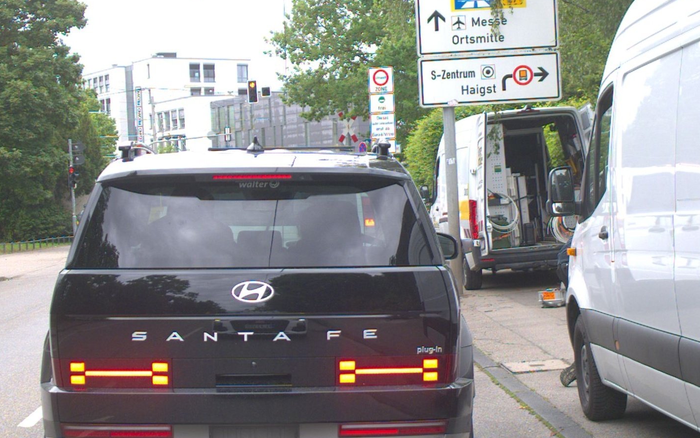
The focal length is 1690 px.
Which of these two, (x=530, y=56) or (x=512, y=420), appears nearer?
(x=512, y=420)

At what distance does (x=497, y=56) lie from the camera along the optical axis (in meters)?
24.1

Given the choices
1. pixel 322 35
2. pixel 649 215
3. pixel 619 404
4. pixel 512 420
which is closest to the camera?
pixel 649 215

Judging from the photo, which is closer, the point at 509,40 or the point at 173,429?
the point at 173,429

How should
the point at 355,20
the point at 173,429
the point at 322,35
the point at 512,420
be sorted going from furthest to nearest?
the point at 355,20 > the point at 322,35 > the point at 512,420 > the point at 173,429

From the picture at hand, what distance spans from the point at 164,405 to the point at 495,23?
58.8 ft

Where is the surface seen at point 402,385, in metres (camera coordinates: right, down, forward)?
(0.21, 0.65, 6.68)

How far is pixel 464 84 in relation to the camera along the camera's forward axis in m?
24.1

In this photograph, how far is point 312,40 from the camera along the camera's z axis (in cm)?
6330

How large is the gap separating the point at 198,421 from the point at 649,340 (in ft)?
10.6

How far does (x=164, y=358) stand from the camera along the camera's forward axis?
674 centimetres

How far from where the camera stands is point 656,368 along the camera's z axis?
8.84 m

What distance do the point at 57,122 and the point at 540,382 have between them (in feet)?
159

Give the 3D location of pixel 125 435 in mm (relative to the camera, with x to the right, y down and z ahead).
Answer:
(-874, 838, 6586)

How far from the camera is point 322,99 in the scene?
6619 centimetres

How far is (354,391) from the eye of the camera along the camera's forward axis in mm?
6708

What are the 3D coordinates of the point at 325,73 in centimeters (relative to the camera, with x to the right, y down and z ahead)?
(-95, -559, 6540)

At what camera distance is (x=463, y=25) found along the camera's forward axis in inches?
948

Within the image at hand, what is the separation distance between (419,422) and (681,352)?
211 cm

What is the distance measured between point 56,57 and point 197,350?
53.7 m

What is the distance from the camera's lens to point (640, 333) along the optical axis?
919 centimetres

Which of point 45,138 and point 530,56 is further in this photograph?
point 45,138

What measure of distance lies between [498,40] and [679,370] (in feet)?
52.7
